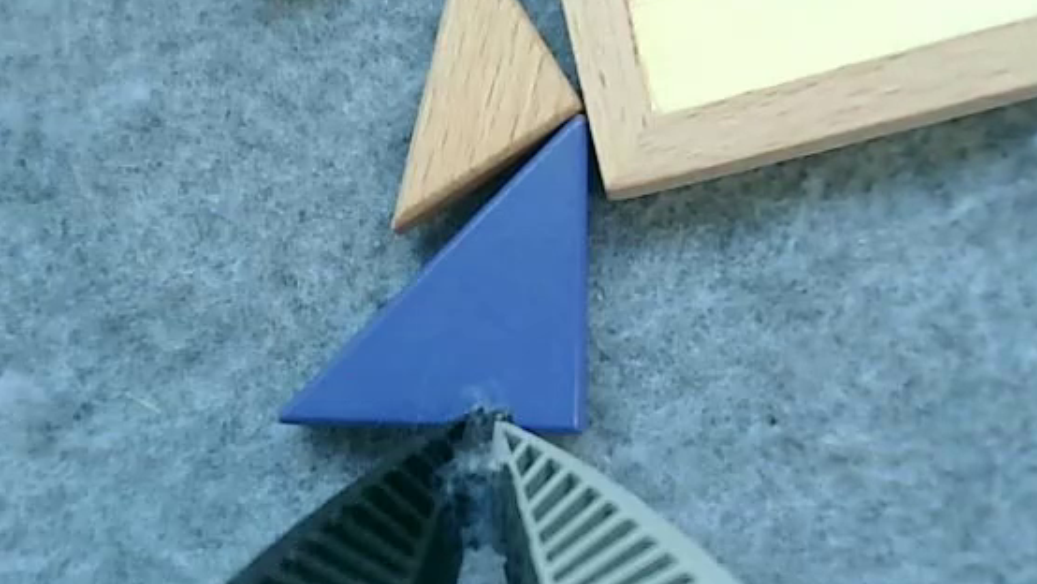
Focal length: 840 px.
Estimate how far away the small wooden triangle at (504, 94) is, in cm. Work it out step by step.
Real size ≈ 2.3 cm
Edge pixels: (428, 76), (576, 112)
Size in the image = √((576 - 428)² + (112 - 76)²) = 152 px
Distance from the camera = focal length · real size / size in the image = 840 · 2.3 / 152 = 12.7 cm
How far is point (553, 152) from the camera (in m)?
0.123
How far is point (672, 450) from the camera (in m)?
0.126
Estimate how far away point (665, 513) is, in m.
0.126
